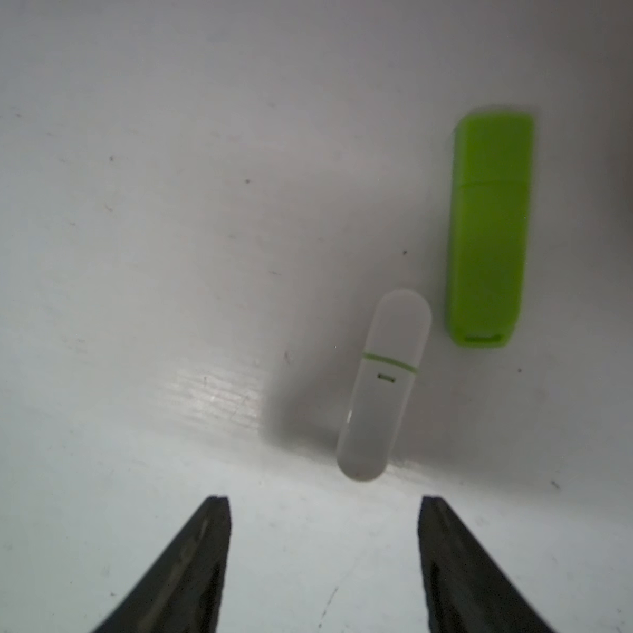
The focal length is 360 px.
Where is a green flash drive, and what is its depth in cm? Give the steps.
Pixel: (492, 135)
Edge pixels: (450, 226), (527, 231)
Span in the image = √((527 - 450)² + (231 - 226)²) = 77 px
Physical span ≈ 1.9 cm
Distance from the camera = focal length · physical span / span in the image = 360 · 1.9 / 77 = 8.9 cm
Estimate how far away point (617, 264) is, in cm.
9.8
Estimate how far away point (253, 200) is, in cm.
10.0
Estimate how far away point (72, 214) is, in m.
0.103
